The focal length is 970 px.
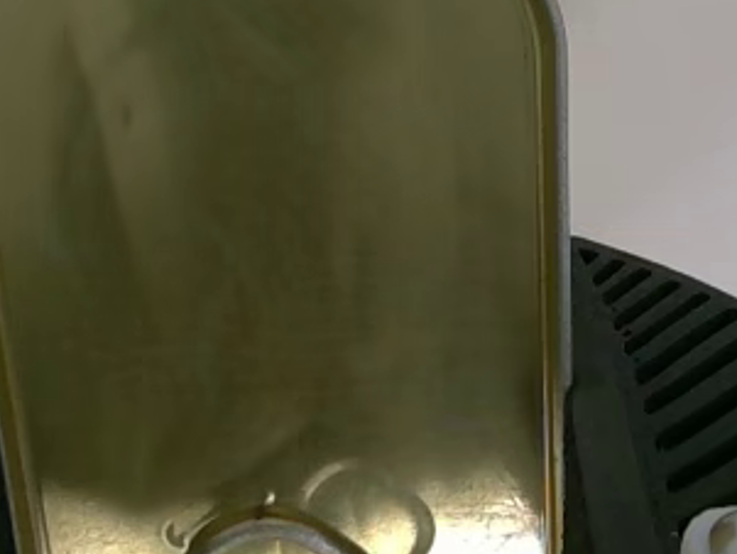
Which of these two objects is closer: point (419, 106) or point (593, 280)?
point (419, 106)

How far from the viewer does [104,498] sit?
0.088m

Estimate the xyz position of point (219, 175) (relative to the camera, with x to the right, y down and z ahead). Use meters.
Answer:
(-0.013, -0.009, 0.083)

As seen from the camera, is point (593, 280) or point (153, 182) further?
point (593, 280)

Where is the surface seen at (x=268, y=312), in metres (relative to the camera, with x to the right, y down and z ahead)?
(-0.009, 0.003, 0.086)

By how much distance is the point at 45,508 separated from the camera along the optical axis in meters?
0.088

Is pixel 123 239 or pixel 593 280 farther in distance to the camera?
pixel 593 280

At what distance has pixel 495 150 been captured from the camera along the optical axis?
85mm

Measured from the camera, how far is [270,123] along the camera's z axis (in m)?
0.083

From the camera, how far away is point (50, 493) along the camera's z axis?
0.088 metres

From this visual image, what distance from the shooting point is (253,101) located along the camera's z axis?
82 millimetres

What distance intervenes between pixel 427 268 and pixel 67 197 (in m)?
0.032

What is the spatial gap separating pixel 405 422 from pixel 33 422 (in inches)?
1.30

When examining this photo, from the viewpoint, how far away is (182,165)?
0.083m

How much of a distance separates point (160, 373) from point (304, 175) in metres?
0.022

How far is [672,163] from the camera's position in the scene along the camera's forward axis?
0.185m

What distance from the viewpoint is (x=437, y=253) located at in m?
0.086

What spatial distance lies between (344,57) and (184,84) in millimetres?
14

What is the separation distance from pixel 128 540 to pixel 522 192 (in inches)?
1.87

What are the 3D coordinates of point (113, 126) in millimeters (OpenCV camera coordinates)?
(-22, -13, 82)
